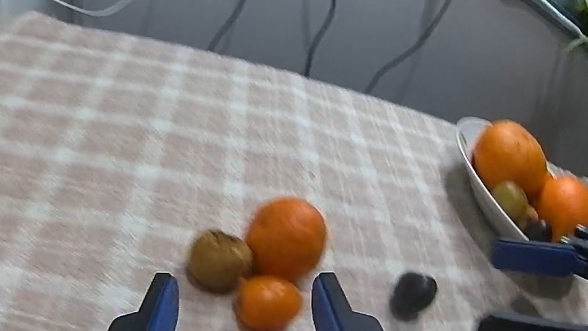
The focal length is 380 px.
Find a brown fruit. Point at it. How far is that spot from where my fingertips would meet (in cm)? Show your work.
Where the fingertips would meet: pixel (245, 284), depth ≈ 13.1 cm
Brown fruit: pixel (220, 258), depth ≈ 15.6 cm
Forward = object depth − fingertip depth = 15.6 − 13.1 = 2.5 cm
Right of the fingertips ≈ -1.0 cm
Down from the fingertips ≈ -0.4 cm
Distance = √(forward² + right² + down²) = √(2.5² + (-1.0)² + (-0.4)²) = 2.7 cm
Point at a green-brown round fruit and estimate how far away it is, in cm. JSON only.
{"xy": [509, 196], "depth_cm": 23.6}
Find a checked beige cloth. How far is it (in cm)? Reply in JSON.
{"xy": [61, 168], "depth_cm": 18.5}
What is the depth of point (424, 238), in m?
0.23
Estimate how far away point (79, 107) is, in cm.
22.0
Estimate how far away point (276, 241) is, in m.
0.16
